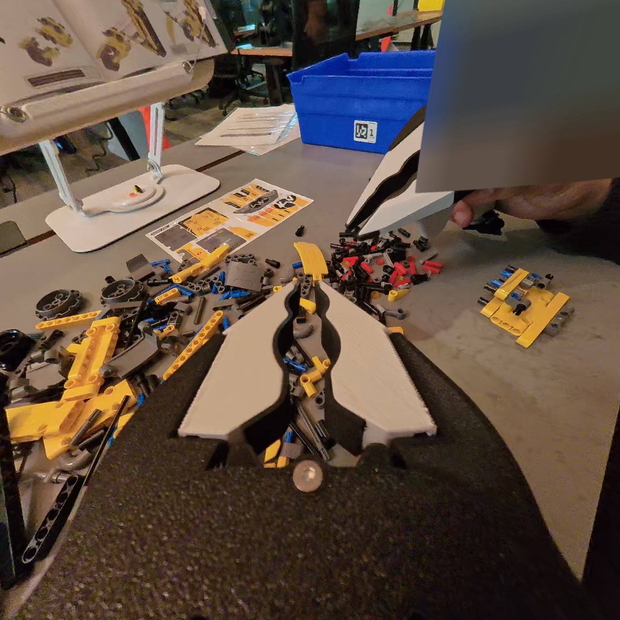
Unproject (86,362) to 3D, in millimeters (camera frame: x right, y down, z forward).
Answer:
(-177, 41, 207)

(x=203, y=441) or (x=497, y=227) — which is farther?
(x=497, y=227)

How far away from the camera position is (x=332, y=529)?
0.147ft

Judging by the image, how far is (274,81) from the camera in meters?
1.957

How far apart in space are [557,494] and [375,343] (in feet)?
0.492

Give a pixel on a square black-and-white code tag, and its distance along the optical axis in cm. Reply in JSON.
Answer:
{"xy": [365, 131], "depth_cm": 43.4}

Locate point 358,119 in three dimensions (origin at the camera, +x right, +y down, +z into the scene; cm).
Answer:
(8.0, -31.2, 42.7)

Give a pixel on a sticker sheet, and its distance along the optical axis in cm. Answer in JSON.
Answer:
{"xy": [231, 218], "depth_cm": 35.4}

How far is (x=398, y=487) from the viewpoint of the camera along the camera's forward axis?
5.0cm

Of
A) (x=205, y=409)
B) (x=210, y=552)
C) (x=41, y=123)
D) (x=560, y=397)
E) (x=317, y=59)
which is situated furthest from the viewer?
(x=317, y=59)

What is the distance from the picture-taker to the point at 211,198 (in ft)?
1.304

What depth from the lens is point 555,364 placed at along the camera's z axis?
18.7 cm

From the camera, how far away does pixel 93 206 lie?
1.292ft

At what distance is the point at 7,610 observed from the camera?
130 millimetres

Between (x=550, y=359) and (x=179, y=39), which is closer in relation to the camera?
(x=550, y=359)

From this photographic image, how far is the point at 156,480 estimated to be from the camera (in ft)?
0.179

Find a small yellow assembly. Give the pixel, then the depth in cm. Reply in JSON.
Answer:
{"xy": [523, 302], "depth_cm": 19.6}

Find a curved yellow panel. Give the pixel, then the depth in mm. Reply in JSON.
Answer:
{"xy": [312, 258], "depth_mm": 263}

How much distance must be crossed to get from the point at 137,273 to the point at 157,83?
21.5cm

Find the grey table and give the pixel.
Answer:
(470, 386)

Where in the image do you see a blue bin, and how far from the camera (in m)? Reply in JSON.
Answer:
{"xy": [356, 97], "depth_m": 0.403}

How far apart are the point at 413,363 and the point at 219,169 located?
505mm

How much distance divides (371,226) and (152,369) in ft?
0.670
